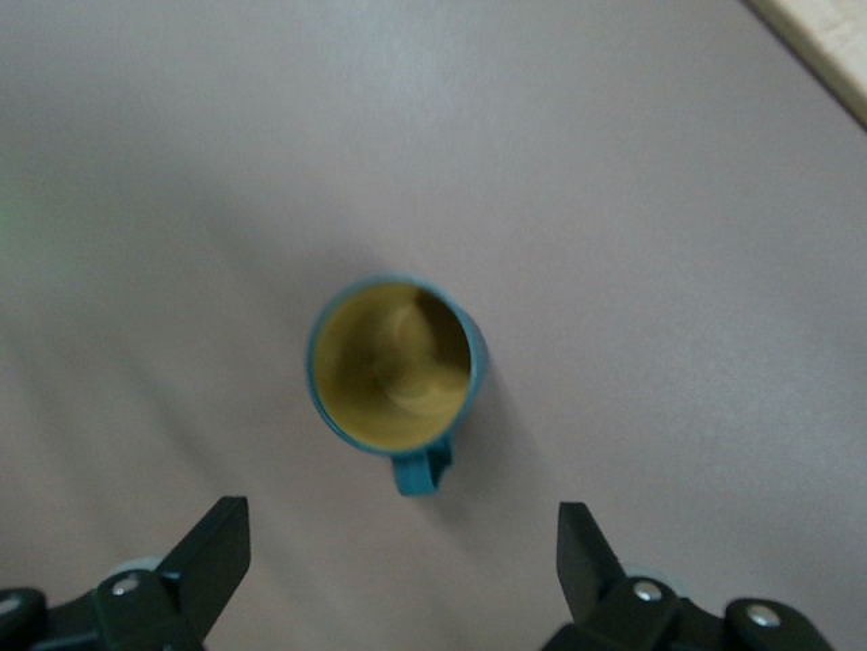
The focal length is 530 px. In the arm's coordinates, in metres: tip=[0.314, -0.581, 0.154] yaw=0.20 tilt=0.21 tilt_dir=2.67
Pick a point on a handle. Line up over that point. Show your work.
Handle: pixel (420, 471)
Going straight down, the gripper lands at: (464, 441)
Error right in the image ≈ -0.012 m
Error up in the image ≈ -0.001 m
Image right, in the arm's axes = (cos(yaw), sin(yaw)) = (cos(0.20), sin(0.20)) = (0.980, 0.199)
Image up, in the arm's axes = (-sin(yaw), cos(yaw)) = (-0.199, 0.980)
Move = error right · image right + error up · image up = -0.012 · (0.980, 0.199) + (-0.001) · (-0.199, 0.980) = (-0.012, -0.003) m
Target = tip + move = (0.314, -0.581) + (-0.012, -0.003) = (0.302, -0.584) m
Distance to move = √((-0.012)² + (-0.003)²) = 0.012 m
Already lined up (within 0.02 m)? 0.012 < 0.02, so yes
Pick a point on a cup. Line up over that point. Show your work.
Cup: pixel (396, 353)
Going straight down, the gripper lands at: (464, 441)
Error right in the image ≈ -0.043 m
Error up in the image ≈ 0.056 m
Image right, in the arm's axes = (cos(yaw), sin(yaw)) = (cos(0.20), sin(0.20)) = (0.980, 0.199)
Image up, in the arm's axes = (-sin(yaw), cos(yaw)) = (-0.199, 0.980)
Move = error right · image right + error up · image up = -0.043 · (0.980, 0.199) + 0.056 · (-0.199, 0.980) = (-0.053, 0.046) m
Target = tip + move = (0.314, -0.581) + (-0.053, 0.046) = (0.261, -0.535) m
Distance to move = √((-0.053)² + 0.046²) = 0.070 m
Already lined up (within 0.02 m)? 0.070 ≥ 0.02, so no
